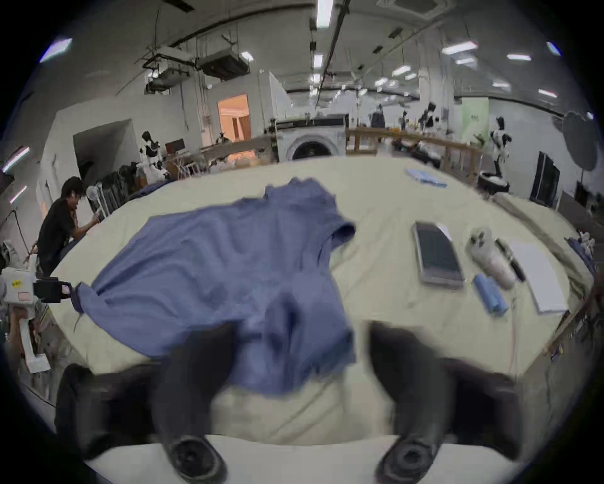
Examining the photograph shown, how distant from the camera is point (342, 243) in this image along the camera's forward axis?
310 mm

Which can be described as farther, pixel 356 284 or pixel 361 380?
pixel 356 284

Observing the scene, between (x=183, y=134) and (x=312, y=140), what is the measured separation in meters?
5.943

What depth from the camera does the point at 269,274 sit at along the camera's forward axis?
26.7 centimetres

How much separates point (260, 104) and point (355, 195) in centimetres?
647.6

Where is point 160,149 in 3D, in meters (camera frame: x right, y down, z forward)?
(-4.211, -2.770, 3.764)

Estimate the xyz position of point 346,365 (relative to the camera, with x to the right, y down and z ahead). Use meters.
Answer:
(0.045, 0.126, 0.151)

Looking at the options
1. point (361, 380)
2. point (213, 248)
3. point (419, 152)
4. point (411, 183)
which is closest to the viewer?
point (361, 380)

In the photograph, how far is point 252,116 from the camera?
5.071 meters

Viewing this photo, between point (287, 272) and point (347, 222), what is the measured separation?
0.454ft

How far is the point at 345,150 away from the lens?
141.6 cm

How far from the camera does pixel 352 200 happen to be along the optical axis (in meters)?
0.453

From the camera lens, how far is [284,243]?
1.066 ft

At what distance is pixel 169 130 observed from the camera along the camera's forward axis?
3.867 m

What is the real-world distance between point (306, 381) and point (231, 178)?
2.816 ft

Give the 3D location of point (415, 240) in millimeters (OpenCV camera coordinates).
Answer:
(212, -3, 293)

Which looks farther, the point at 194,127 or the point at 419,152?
the point at 194,127

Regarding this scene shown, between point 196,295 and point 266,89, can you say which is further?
point 266,89

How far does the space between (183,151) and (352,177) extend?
6032 mm

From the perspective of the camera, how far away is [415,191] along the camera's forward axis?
19.07 inches

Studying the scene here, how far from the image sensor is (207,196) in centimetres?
61.2

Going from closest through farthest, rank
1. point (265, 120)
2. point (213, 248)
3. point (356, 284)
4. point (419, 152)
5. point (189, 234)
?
1. point (356, 284)
2. point (213, 248)
3. point (189, 234)
4. point (419, 152)
5. point (265, 120)

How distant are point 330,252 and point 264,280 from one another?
0.117m
